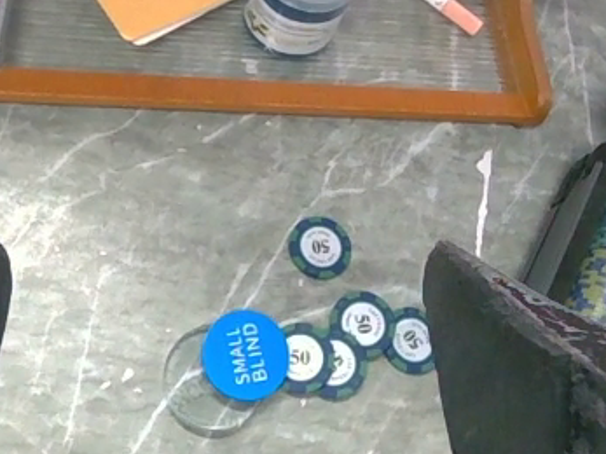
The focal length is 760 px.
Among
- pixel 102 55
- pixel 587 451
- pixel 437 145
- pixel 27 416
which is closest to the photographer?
pixel 587 451

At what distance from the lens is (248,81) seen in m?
0.48

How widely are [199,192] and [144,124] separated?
0.06 meters

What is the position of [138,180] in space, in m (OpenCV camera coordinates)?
(-0.102, -0.029, 0.461)

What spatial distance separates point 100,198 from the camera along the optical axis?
450 millimetres

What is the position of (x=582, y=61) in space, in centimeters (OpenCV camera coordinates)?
(21.6, -12.9, 59.4)

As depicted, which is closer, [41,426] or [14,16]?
[41,426]

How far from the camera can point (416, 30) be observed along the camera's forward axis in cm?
55.7

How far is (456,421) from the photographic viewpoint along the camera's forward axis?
13.0cm

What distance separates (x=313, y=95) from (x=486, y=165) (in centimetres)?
13.5

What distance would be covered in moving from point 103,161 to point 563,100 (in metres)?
0.34

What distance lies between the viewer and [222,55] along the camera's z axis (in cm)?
50.0

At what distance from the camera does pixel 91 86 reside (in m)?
0.45

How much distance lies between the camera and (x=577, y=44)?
1.967ft

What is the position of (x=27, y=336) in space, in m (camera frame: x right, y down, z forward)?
(-0.153, 0.060, 0.411)

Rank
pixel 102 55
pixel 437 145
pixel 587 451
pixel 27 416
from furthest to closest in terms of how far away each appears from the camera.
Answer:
pixel 437 145, pixel 102 55, pixel 27 416, pixel 587 451

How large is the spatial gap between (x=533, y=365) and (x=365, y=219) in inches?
15.70

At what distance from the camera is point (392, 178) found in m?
0.51

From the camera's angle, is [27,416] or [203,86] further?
[203,86]

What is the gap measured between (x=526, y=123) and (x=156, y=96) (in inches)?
10.23

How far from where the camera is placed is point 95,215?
0.45m

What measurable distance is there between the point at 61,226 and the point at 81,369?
0.278ft

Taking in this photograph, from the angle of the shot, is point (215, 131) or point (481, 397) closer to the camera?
point (481, 397)
